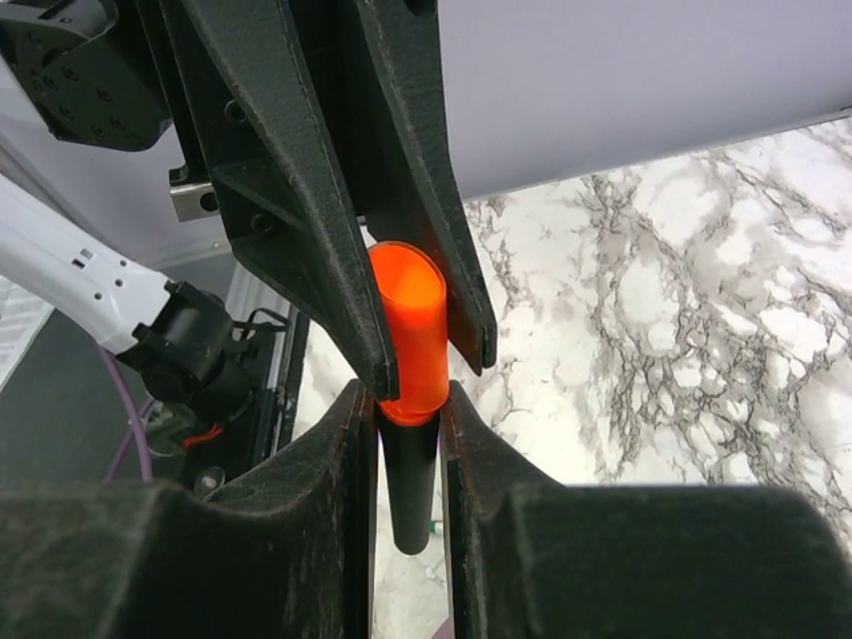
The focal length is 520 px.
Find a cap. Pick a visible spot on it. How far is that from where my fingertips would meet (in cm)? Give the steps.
Where the fingertips would meet: at (409, 391), depth ≈ 14.9 cm
Cap: at (413, 286), depth ≈ 10.4 cm
Ahead = object depth − fingertip depth = 10.4 − 14.9 = -4.5 cm
Right of the fingertips ≈ 0.3 cm
Down from the fingertips ≈ -2.7 cm
Total distance = √(ahead² + right² + down²) = √((-4.5)² + 0.3² + (-2.7)²) = 5.3 cm
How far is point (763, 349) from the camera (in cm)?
43.1
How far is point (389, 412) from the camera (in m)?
0.122
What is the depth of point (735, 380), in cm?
42.1
